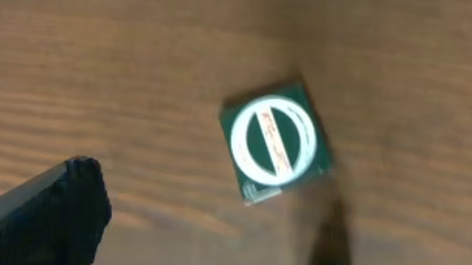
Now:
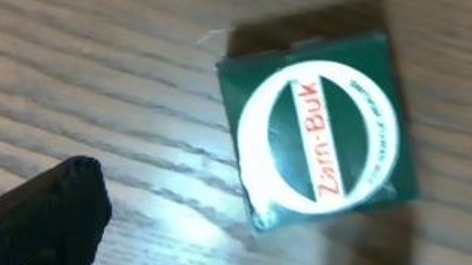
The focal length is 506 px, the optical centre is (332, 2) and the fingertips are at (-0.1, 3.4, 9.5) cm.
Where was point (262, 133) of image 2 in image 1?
[243, 141]
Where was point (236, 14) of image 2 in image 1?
[224, 94]
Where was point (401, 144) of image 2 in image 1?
[317, 137]
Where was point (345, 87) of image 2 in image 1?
[284, 111]
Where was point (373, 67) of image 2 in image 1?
[297, 98]
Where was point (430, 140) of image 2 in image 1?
[341, 148]
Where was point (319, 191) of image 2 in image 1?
[277, 169]
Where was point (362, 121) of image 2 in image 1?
[295, 127]
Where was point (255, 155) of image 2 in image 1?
[241, 154]
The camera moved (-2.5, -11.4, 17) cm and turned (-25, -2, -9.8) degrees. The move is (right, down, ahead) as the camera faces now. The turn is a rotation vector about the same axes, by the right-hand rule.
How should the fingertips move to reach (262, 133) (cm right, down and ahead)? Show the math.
Same point in image 1: (243, 141)
Lens distortion: small
Corrected for the turn = (243, 141) rotated by (25, 2, 9.8) degrees = (260, -98)
Disparity in y = -98 - 133 = -231 px
Pixels from centre = -98 - 2 = -100 px
Depth = (focal length * move down - pixels from centre * move ahead) / disparity = (506 * (-11.4) - (-100) * 17) / (-231) = (-5768.4 - (-1700)) / (-231) = -4068.4 / (-231) = 17.6 cm
Right of the camera = (x - centre x) * depth / focal length = (262 - 332) * 17.6 / 506 = -2.4 cm
Down from the camera = (y - centre y) * depth / focal length = (133 - 2) * 17.6 / 506 = 4.6 cm
Offset = (right, down, depth) - fingertips = (-2.4, 4.6, 17.6) - (-0.1, 3.4, 9.5) = (-2.3, 1.2, 8.1) cm
Is that point where the fingertips would close? no
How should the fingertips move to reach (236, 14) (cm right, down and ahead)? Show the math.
Same point in image 1: (224, 94)
Lens distortion: small
Corrected for the turn = (224, 94) rotated by (25, 2, 9.8) degrees = (245, -148)
Disparity in y = -148 - 14 = -162 px
Pixels from centre = -148 - 2 = -150 px
Depth = (focal length * move down - pixels from centre * move ahead) / disparity = (506 * (-11.4) - (-150) * 17) / (-162) = (-5768.4 - (-2550)) / (-162) = -3218.4 / (-162) = 19.9 cm
Right of the camera = (x - centre x) * depth / focal length = (236 - 332) * 19.9 / 506 = -3.8 cm
Down from the camera = (y - centre y) * depth / focal length = (14 - 2) * 19.9 / 506 = 0.5 cm
Offset = (right, down, depth) - fingertips = (-3.8, 0.5, 19.9) - (-0.1, 3.4, 9.5) = (-3.7, -2.9, 10.4) cm
Is that point where the fingertips would close? no
